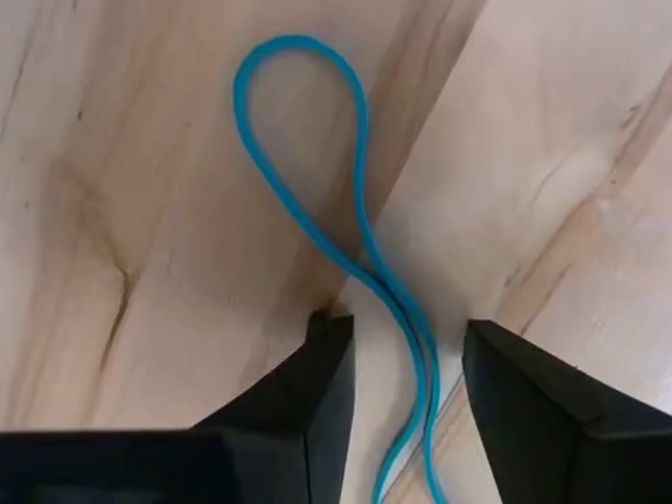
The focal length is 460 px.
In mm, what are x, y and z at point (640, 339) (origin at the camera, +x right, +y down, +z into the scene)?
(67, 19, 94)

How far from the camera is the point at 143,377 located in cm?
10.9

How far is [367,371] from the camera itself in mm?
103

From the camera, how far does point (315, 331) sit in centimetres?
9.8

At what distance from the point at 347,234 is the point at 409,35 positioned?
39mm

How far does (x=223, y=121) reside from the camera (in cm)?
8.8

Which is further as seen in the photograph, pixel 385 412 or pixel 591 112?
pixel 385 412

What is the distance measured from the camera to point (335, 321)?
0.326ft

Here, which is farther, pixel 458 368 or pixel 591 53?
pixel 458 368

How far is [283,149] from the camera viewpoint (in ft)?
0.290

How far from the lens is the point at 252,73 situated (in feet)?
0.278

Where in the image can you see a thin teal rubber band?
(367, 269)

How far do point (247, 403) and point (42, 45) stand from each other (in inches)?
2.94

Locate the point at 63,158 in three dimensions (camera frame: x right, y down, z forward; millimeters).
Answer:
(-53, -18, 93)

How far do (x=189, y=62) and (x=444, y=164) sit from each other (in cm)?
5.1

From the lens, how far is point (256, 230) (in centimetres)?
9.4

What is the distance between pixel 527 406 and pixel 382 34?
67 mm
